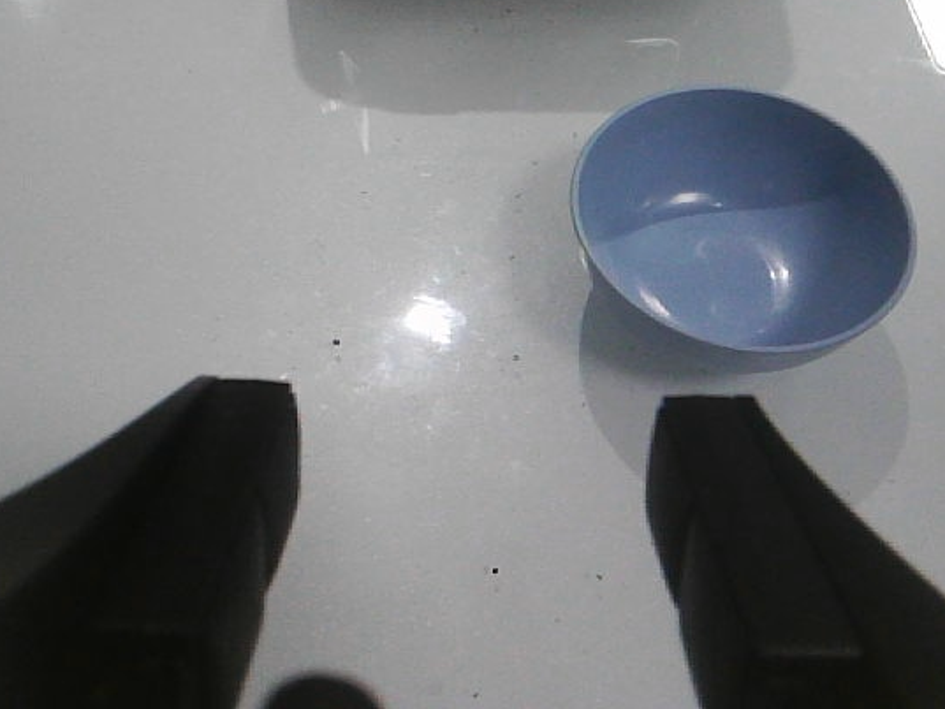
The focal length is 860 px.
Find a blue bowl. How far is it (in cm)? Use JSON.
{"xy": [736, 215], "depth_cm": 40.7}
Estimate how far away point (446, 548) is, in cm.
32.5
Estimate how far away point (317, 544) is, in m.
0.326
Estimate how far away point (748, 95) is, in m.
0.388
